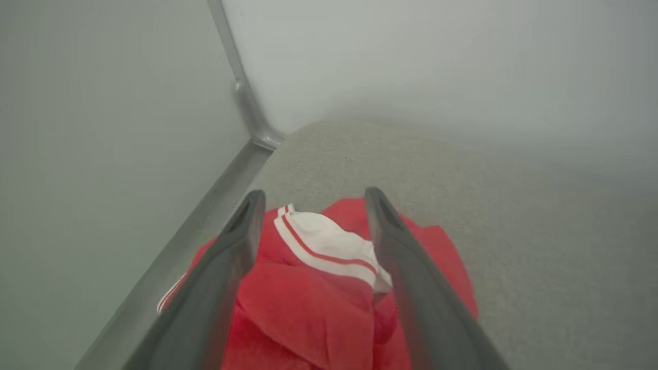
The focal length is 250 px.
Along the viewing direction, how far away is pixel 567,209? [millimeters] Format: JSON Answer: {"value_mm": 275}
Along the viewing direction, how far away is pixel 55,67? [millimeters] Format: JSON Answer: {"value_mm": 278}
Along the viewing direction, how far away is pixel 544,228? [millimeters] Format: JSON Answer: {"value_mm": 259}
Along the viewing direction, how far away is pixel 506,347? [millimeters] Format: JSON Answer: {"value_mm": 193}
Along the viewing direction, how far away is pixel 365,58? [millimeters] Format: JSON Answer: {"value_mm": 444}
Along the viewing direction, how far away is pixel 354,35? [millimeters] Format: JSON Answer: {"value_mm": 422}
